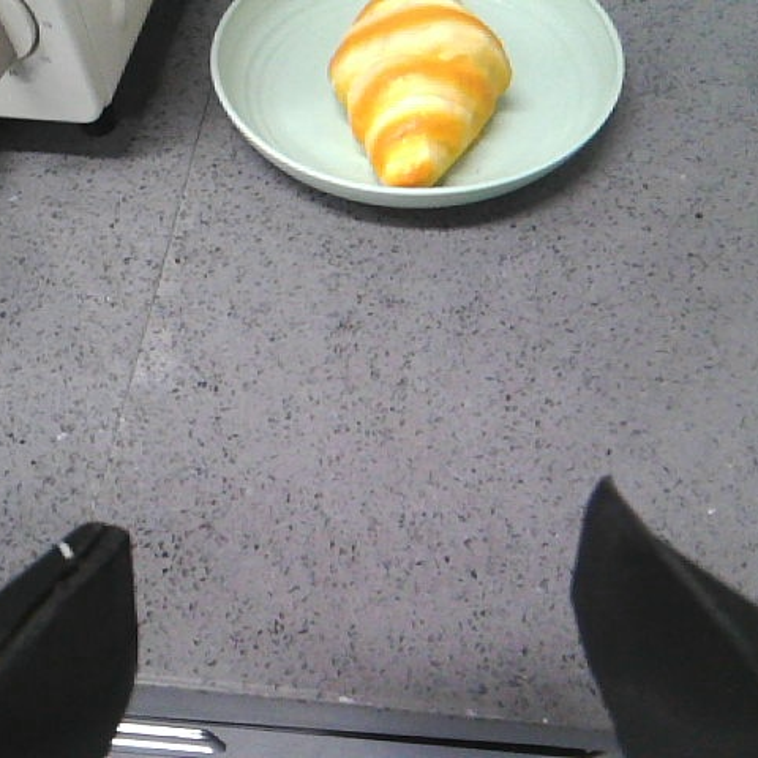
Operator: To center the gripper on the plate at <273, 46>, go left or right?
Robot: Left, as far as I can tell.
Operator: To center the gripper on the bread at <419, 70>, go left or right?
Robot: Right, as far as I can tell.
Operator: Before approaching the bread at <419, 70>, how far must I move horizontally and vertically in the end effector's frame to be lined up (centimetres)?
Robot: The alignment correction needed for the bread at <419, 70> in the gripper's frame is 3.2 cm right and 7.0 cm up.
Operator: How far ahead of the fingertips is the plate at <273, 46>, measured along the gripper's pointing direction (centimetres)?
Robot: The plate at <273, 46> is 34.0 cm ahead.
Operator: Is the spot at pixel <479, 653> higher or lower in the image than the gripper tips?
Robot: The spot at pixel <479, 653> is lower in the image.
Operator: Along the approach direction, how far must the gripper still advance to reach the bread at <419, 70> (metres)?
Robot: Around 0.265 m forward.
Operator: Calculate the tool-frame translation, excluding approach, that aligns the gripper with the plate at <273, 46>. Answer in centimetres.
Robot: The gripper should go 3.7 cm left and 8.1 cm up.
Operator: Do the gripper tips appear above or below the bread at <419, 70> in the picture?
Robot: The gripper tips appear below the bread at <419, 70> in the picture.
